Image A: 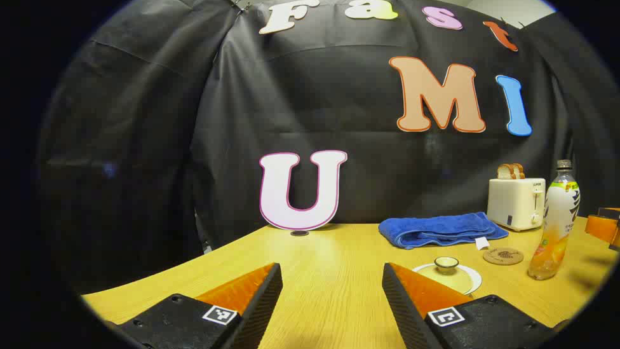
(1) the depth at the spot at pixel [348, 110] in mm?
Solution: About 613 millimetres from the camera.
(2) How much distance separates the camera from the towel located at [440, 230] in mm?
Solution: Looks like 403 millimetres.
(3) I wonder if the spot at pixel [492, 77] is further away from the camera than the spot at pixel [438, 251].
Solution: Yep
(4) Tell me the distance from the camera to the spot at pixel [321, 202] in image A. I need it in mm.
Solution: Maybe 614 millimetres.
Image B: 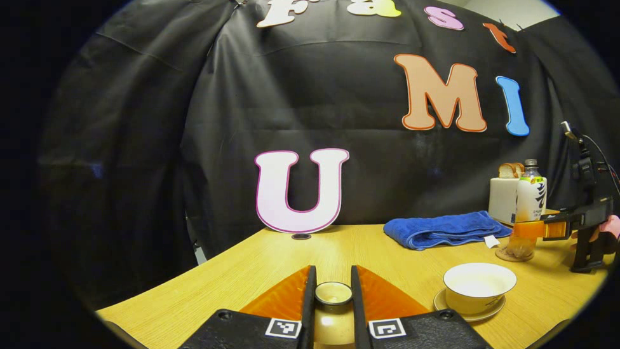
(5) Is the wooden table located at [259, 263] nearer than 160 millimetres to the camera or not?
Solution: Nope
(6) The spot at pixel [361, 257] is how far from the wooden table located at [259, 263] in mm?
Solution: Around 193 millimetres.
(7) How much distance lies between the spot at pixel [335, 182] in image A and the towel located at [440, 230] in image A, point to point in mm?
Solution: roughly 344 millimetres
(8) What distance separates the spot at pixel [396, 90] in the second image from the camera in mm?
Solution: I'd say 551 millimetres.
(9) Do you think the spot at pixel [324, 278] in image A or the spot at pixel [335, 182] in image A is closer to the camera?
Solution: the spot at pixel [324, 278] in image A
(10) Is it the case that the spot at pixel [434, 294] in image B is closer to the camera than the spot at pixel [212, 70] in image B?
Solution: Yep
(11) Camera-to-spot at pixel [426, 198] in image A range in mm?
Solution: That's 573 millimetres.
